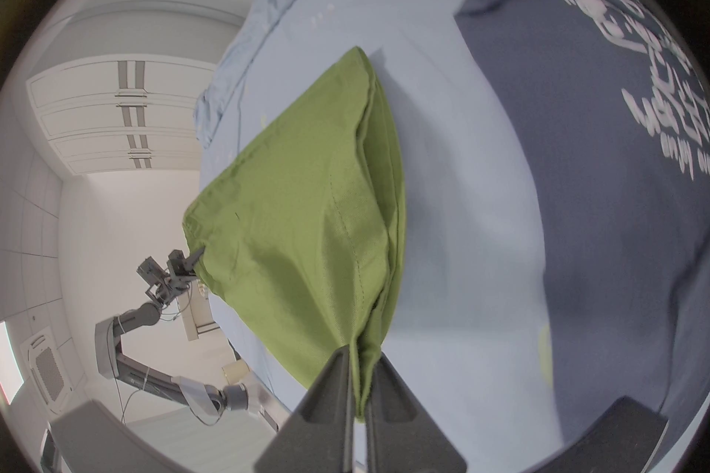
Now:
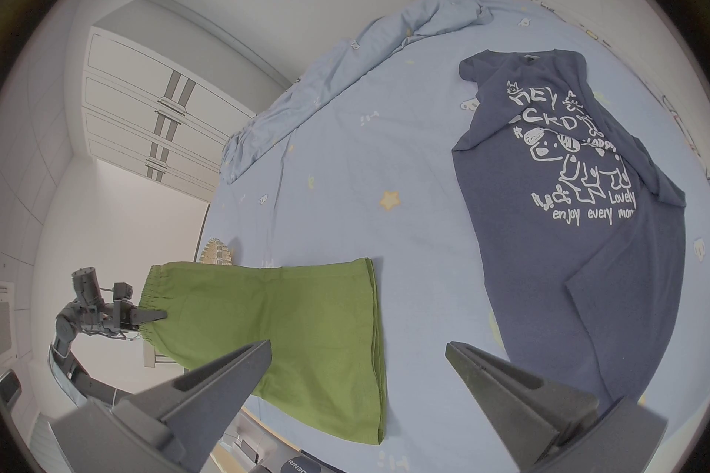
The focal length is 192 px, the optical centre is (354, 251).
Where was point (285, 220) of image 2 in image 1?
hidden
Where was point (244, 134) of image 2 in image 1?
[209, 90]
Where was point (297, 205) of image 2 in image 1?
hidden
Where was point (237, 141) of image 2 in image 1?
[204, 100]
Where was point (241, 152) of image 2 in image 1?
[208, 110]
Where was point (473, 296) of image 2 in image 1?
[511, 294]
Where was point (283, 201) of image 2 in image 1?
hidden
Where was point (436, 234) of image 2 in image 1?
[438, 165]
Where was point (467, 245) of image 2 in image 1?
[503, 187]
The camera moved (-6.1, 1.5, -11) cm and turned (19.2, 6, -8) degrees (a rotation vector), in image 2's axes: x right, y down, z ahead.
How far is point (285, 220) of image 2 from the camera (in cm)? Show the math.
Match in image 1: hidden, so can't triangulate
Estimated depth ≈ 45.3 cm
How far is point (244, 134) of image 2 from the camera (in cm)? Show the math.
Match in image 1: (209, 90)
Lens distortion: too large to triangulate
Estimated depth ≈ 88.7 cm
